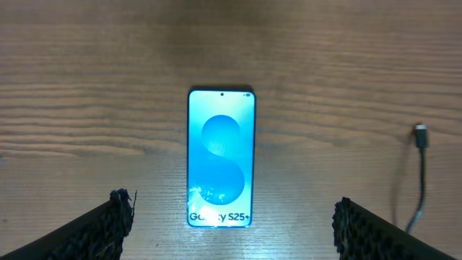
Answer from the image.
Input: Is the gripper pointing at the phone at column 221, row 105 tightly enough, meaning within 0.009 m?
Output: No
